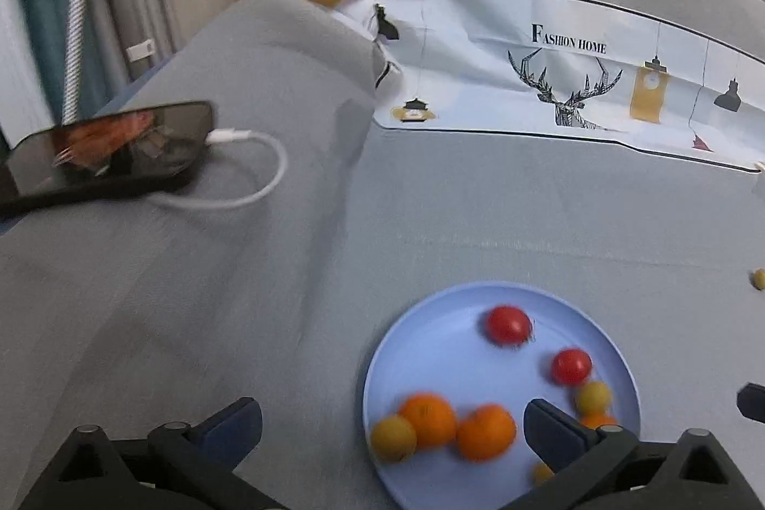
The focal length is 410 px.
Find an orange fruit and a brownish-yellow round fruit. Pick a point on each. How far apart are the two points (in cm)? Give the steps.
Orange fruit: pixel (429, 413), depth ~ 24.3 cm
Brownish-yellow round fruit: pixel (393, 435), depth ~ 23.2 cm
Offset in the image plane ~ 2.5 cm
Depth offset = 24.3 - 23.2 = 1.1 cm
Straight-line distance = sqrt(offset in the image plane**2 + depth offset**2) = sqrt(2.5**2 + 1.1**2) = 2.7 cm
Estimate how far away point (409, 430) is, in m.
0.237
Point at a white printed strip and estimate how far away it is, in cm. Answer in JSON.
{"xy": [607, 72], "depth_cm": 49.7}
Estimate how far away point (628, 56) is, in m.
0.467
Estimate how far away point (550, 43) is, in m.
0.479
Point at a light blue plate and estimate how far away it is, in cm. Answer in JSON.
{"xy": [435, 349], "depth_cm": 29.5}
